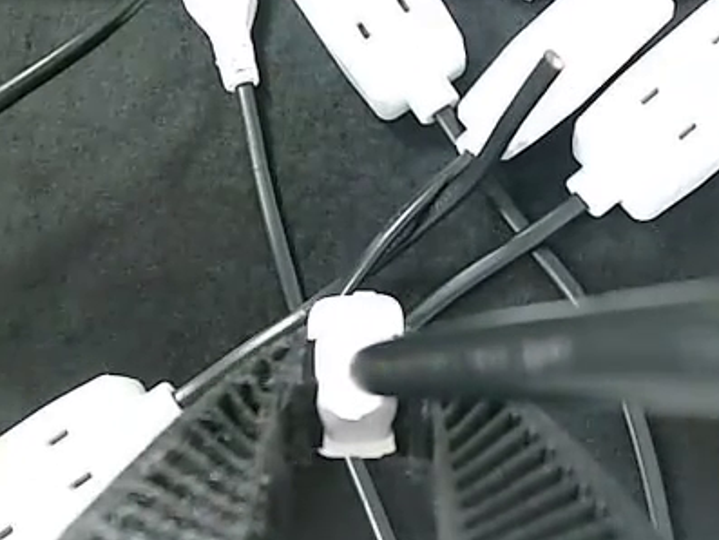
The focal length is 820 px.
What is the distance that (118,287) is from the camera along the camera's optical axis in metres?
0.227

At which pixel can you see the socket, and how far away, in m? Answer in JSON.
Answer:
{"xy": [49, 468], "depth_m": 0.197}

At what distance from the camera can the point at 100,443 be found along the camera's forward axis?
19.6 cm

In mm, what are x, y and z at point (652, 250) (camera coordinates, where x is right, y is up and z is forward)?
(70, 5, 193)

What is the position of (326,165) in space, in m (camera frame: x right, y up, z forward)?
(-0.009, 0.028, 0.219)

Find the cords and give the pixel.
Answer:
[491,263]

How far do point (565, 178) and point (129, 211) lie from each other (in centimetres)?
11.8

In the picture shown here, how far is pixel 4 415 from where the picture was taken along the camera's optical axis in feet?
0.747

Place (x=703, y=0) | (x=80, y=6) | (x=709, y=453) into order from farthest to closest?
1. (x=80, y=6)
2. (x=703, y=0)
3. (x=709, y=453)

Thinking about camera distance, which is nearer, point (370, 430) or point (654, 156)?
point (370, 430)

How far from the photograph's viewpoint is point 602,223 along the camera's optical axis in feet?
0.647

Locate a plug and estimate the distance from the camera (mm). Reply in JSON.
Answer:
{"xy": [346, 339], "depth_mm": 129}

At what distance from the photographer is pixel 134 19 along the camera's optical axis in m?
0.245

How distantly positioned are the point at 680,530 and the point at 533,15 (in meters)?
0.131

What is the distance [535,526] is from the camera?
3.56 inches

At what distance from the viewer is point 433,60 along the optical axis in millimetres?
200

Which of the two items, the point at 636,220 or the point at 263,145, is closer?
the point at 636,220

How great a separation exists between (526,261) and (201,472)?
0.389 feet

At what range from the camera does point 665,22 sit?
0.187 metres

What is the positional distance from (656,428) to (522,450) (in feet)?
0.317
